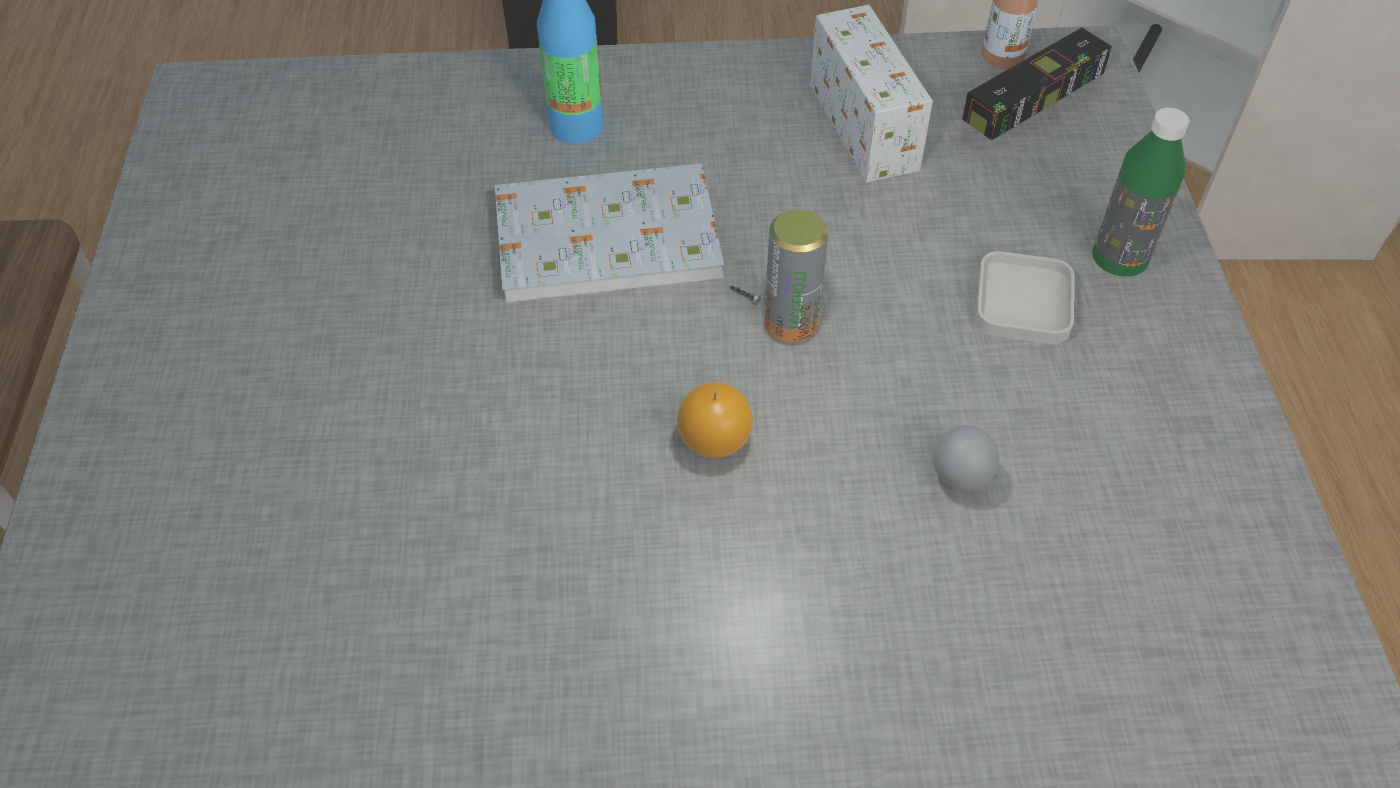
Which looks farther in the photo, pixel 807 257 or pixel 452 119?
pixel 452 119

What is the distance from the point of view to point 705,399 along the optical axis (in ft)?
3.611

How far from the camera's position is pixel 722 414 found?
1.093 m

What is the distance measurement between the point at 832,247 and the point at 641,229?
7.74 inches

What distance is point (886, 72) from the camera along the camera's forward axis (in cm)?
131.7

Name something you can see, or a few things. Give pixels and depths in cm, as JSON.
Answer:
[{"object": "box", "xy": [869, 93], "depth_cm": 129.7}, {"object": "tray", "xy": [1025, 297], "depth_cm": 125.1}]

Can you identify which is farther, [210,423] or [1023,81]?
[1023,81]

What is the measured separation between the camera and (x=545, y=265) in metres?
1.256

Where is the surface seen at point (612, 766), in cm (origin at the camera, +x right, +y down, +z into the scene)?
(-6.7, 28.4, 96.4)

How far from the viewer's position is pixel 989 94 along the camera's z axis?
4.537ft

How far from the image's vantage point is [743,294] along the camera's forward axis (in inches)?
49.30

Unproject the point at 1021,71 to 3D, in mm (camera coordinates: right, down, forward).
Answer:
(358, -359, 1407)

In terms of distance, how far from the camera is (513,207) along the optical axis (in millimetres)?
1306

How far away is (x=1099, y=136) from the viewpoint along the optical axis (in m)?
1.400

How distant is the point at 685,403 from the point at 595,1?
1625 mm

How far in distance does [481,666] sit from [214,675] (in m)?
0.213

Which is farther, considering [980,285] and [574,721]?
[980,285]

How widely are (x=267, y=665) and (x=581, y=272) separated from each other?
18.56 inches
